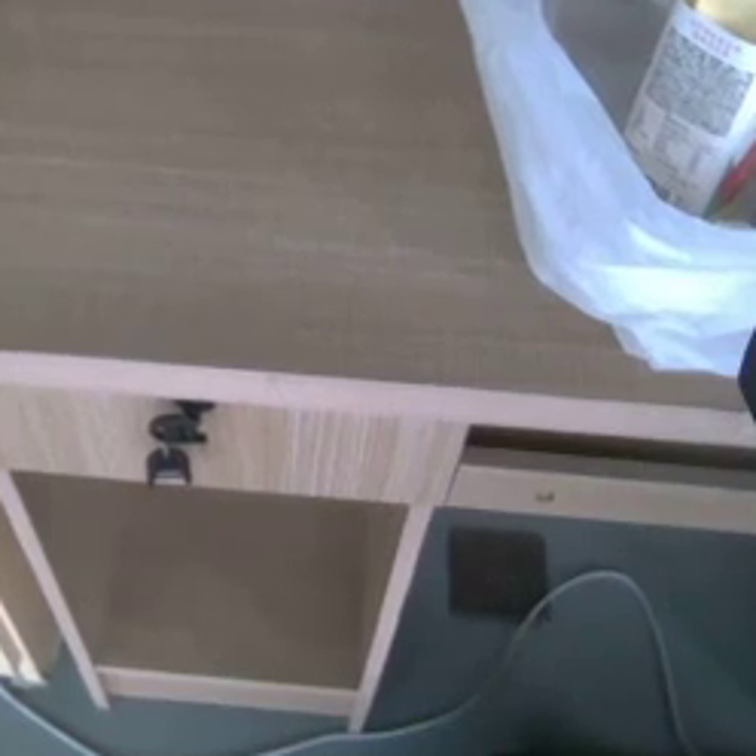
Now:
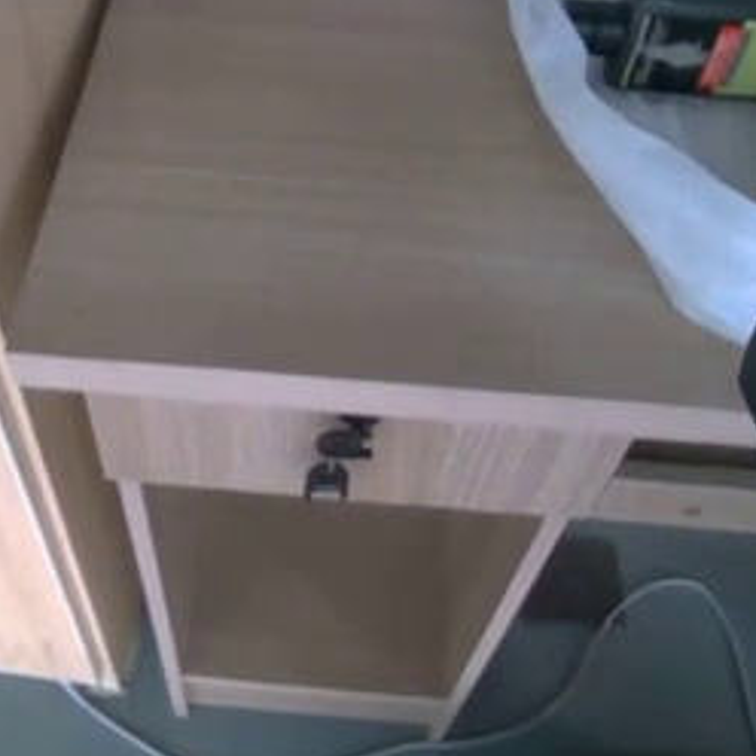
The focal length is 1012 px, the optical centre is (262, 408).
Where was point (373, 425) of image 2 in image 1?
[206, 410]
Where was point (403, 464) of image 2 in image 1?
[249, 451]
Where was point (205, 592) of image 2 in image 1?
[123, 584]
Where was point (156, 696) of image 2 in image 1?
[75, 687]
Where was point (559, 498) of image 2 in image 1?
[411, 485]
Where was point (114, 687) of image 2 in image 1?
[35, 678]
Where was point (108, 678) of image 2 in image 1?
[26, 669]
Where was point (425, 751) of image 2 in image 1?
[346, 742]
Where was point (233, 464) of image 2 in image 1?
[84, 451]
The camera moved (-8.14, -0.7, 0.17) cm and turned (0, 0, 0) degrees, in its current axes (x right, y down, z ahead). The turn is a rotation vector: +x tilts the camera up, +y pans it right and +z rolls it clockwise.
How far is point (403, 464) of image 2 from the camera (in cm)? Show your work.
Same point in image 1: (249, 451)
Lens distortion: small
With the camera's turn undone = (249, 451) rotated by (0, 0, 0) degrees = (249, 451)
Shift in x = 249 - 403 = -154 px
Pixels from centre = 249 - 262 = -13 px
Depth = (focal length · move right - pixels from centre · move ahead) / shift = (1012 · (-8.14) - (-13) · 0.17) / (-154) = (-8237.68 - (-2.21)) / (-154) = -8235.47 / (-154) = 53.5 cm
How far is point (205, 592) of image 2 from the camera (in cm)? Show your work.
Same point in image 1: (123, 584)
Lens distortion: small
With the camera's turn undone = (123, 584) rotated by (0, 0, 0) degrees = (123, 584)
Shift in x = 123 - 205 = -82 px
Pixels from centre = 123 - 262 = -139 px
Depth = (focal length · move right - pixels from centre · move ahead) / shift = (1012 · (-8.14) - (-139) · 0.17) / (-82) = (-8237.68 - (-23.63)) / (-82) = -8214.05 / (-82) = 100.2 cm
